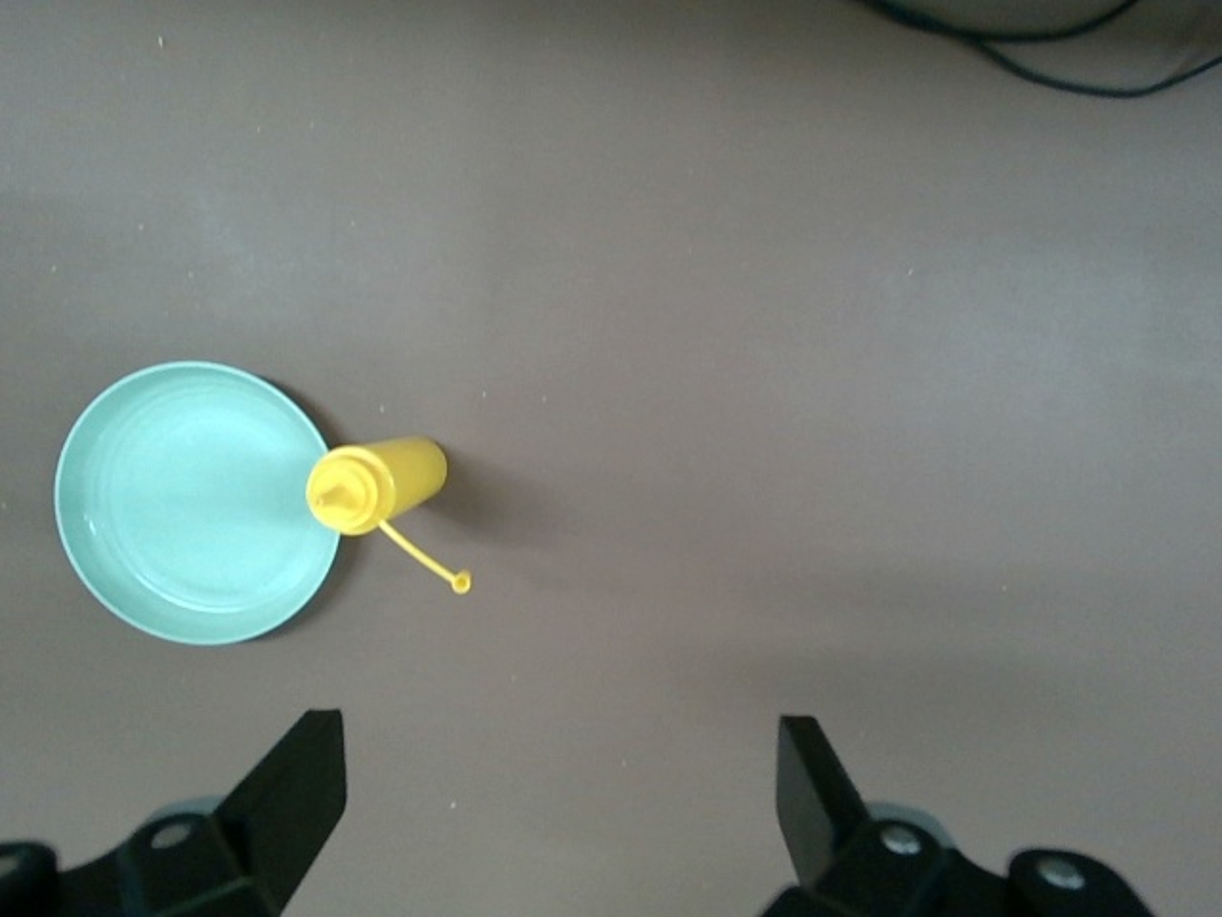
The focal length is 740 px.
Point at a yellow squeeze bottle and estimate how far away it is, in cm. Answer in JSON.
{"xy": [363, 486], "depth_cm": 38.6}
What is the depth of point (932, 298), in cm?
53.0
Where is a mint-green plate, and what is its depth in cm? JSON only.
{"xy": [193, 535], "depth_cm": 53.3}
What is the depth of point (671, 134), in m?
0.516
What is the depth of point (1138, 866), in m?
0.574
